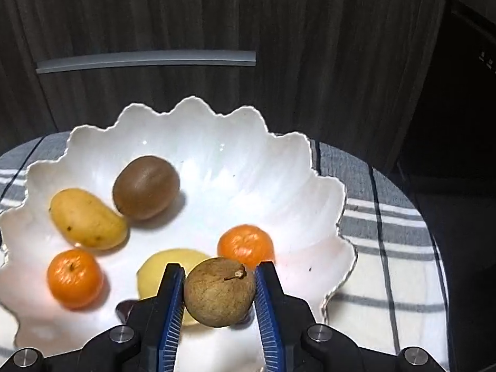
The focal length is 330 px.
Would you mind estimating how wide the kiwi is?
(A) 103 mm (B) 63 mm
B
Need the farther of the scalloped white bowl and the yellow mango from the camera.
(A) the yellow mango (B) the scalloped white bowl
B
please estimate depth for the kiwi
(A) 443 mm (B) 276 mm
B
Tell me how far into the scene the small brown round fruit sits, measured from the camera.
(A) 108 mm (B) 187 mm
A
